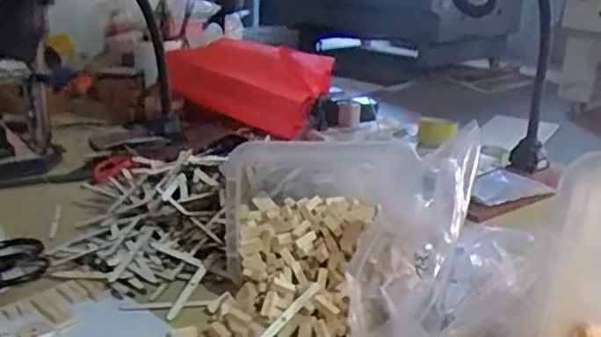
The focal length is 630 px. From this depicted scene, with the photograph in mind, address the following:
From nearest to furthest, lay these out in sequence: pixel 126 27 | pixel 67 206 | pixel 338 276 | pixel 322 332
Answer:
pixel 322 332 → pixel 338 276 → pixel 67 206 → pixel 126 27

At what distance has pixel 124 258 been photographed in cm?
77.9

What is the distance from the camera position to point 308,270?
759 mm

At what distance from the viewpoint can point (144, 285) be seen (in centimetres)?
75.9

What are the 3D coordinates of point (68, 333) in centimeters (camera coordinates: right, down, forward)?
(-24.3, 17.4, 66.4)

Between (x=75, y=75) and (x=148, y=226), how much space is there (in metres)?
0.800

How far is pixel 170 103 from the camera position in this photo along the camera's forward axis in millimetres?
1493

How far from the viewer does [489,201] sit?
3.502ft

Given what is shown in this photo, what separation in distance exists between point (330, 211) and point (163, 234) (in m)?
0.225

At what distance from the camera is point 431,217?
66.8 centimetres

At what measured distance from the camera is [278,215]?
2.691 feet

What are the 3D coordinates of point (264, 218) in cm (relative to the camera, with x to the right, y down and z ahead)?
(-4.9, 6.6, 84.5)

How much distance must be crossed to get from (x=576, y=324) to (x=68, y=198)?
722 mm

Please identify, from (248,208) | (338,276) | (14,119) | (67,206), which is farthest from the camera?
(14,119)

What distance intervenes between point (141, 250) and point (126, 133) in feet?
1.679

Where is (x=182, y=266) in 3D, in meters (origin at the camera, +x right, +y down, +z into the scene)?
(-0.150, 0.124, 0.800)

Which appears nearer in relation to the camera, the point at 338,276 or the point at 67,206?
the point at 338,276

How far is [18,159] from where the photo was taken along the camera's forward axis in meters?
1.064

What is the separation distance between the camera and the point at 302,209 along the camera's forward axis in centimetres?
83.3

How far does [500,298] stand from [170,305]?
0.371 m

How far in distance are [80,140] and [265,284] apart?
59.1 centimetres

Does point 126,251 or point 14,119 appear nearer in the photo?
point 126,251
